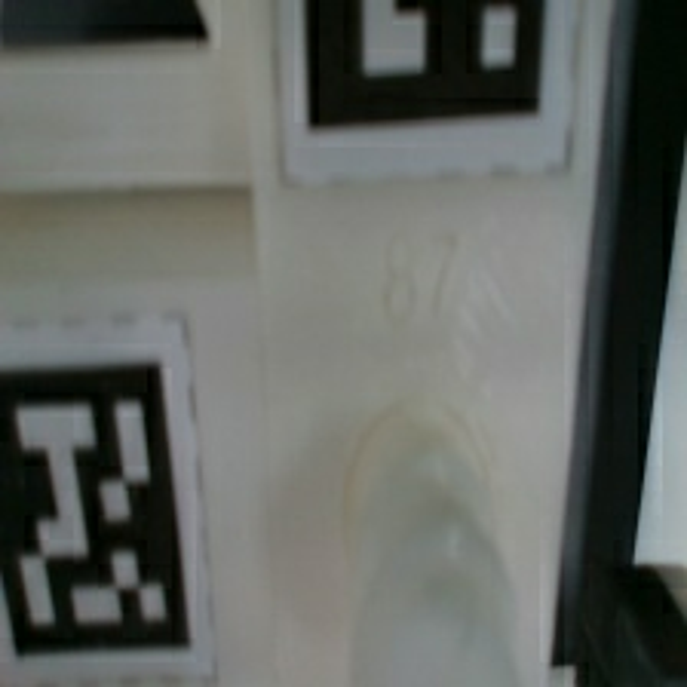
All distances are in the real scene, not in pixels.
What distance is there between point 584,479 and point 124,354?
0.521 feet

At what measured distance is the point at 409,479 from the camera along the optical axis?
44 millimetres

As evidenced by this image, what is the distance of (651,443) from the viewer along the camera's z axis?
160mm

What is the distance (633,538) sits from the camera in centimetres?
17.1

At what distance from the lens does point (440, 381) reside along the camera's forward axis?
0.155ft

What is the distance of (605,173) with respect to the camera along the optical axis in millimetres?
143

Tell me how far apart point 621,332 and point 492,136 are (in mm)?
134

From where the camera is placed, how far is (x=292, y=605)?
53 millimetres

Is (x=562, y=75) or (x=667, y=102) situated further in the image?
(x=667, y=102)

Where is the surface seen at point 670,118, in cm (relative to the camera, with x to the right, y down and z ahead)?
(9.3, -3.6, 14.0)

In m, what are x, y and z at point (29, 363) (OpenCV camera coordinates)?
(-0.031, 0.001, 0.047)

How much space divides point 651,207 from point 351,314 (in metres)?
0.14

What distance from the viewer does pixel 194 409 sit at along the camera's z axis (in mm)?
49

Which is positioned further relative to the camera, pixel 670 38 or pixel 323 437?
pixel 670 38

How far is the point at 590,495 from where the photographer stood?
0.17 metres

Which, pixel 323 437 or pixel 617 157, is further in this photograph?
pixel 617 157

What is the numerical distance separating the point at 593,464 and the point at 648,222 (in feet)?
0.16

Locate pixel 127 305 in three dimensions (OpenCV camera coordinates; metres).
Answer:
(-0.021, -0.002, 0.046)

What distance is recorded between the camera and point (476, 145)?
0.140 ft

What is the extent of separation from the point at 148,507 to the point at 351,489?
2.1 cm

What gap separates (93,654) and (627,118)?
0.15 meters
